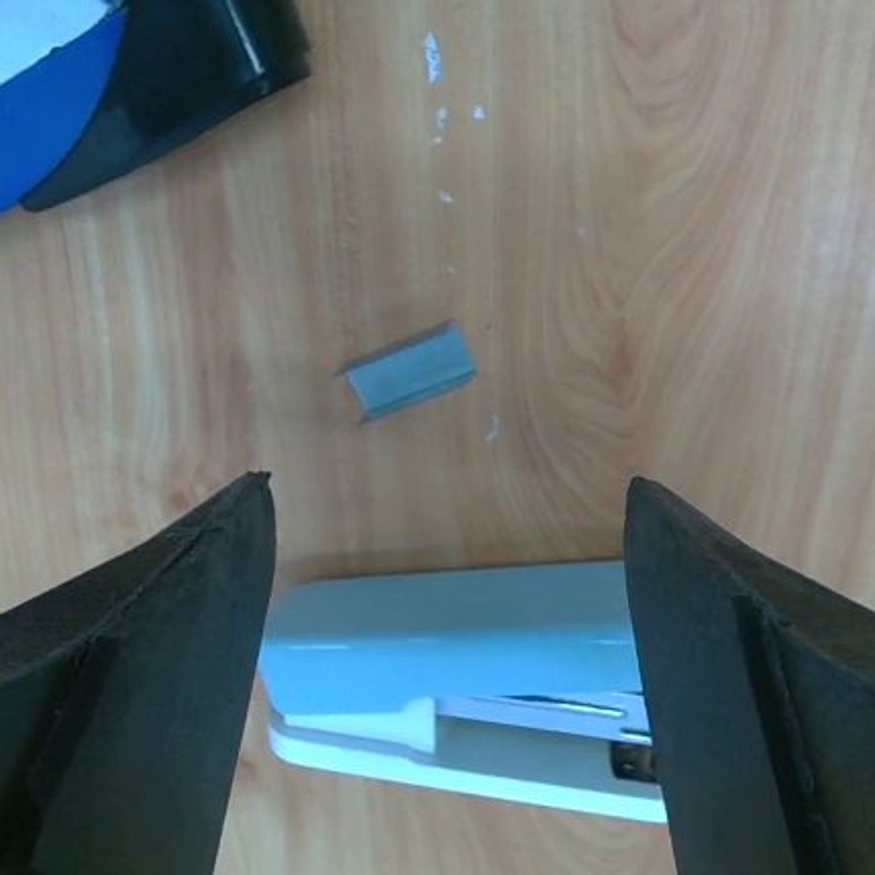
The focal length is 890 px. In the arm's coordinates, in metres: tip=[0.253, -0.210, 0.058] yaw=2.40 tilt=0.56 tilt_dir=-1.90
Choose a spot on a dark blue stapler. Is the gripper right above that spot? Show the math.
Dark blue stapler: pixel (131, 37)
Spot straight below the gripper: (504, 390)
Offset right in the image ≈ -0.063 m
Offset up in the image ≈ 0.072 m
Image right, in the arm's axes = (cos(yaw), sin(yaw)) = (cos(2.40), sin(2.40)) = (-0.737, 0.675)
Image up, in the arm's axes = (-sin(yaw), cos(yaw)) = (-0.675, -0.737)
Move = offset right × image right + offset up × image up = -0.063 × (-0.737, 0.675) + 0.072 × (-0.675, -0.737) = (-0.002, -0.096) m
Goal = tip + move = (0.253, -0.210) + (-0.002, -0.096) = (0.251, -0.306) m
Distance to move = √((-0.002)² + (-0.096)²) = 0.096 m
Lined up (within 0.02 m)? 0.096 ≥ 0.02, so no
